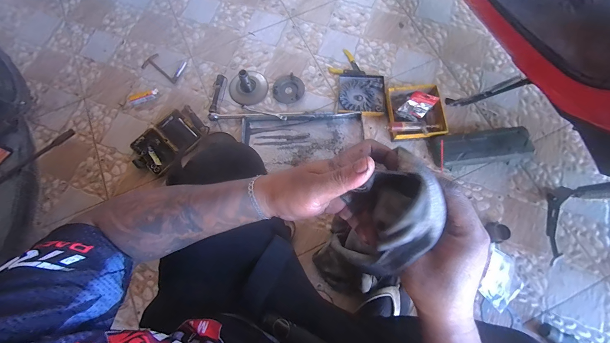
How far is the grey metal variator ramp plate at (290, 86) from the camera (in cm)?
93.2
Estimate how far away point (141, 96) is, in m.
0.915
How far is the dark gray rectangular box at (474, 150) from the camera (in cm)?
83.5
